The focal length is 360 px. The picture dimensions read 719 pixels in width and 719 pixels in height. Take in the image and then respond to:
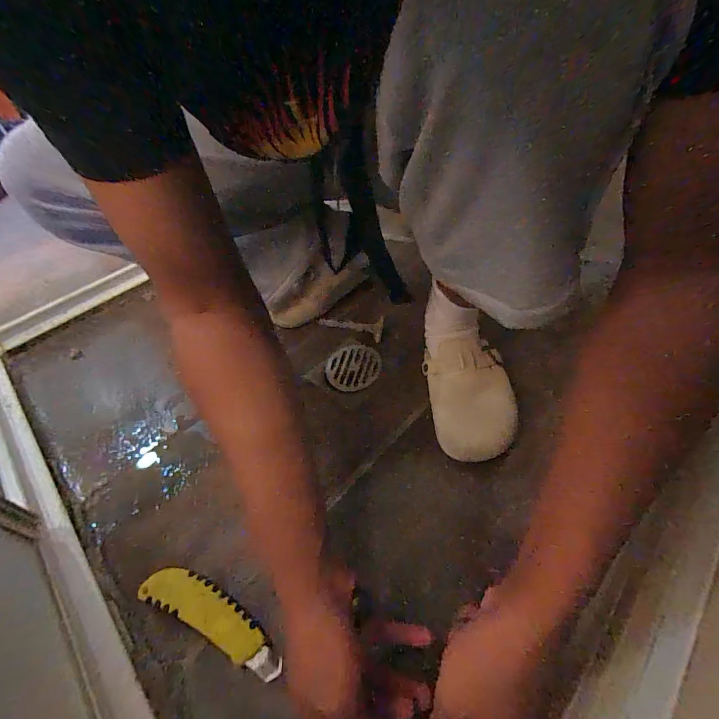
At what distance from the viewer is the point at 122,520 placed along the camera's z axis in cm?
42.4

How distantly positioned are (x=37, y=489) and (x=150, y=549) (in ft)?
0.55

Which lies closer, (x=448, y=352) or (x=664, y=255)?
(x=664, y=255)

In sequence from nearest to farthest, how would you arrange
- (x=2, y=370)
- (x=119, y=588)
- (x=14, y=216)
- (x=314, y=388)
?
(x=119, y=588), (x=314, y=388), (x=2, y=370), (x=14, y=216)

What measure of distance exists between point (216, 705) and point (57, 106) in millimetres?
448

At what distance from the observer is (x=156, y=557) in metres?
0.38

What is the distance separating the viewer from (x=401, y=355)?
57.0 cm

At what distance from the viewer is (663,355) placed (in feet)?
0.78

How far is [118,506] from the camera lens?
44.0 cm

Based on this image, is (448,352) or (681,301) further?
(448,352)

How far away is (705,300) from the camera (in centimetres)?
21.3

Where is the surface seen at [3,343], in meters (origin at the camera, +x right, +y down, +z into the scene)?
(-0.625, -0.029, 0.642)

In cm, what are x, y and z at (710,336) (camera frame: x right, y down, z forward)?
(20.2, -1.3, 21.0)

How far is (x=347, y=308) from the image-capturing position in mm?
616

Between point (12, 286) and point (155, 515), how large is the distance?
1.30m

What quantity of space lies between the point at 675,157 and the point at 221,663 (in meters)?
0.49

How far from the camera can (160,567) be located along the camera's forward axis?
14.51 inches

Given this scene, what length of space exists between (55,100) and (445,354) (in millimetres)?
395

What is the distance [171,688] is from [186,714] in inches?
0.91

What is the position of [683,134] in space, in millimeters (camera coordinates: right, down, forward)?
(165, -115, 186)

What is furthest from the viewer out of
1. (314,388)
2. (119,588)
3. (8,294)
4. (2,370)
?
(8,294)

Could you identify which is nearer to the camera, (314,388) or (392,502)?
(392,502)

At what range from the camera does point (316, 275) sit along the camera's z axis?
58.7 cm
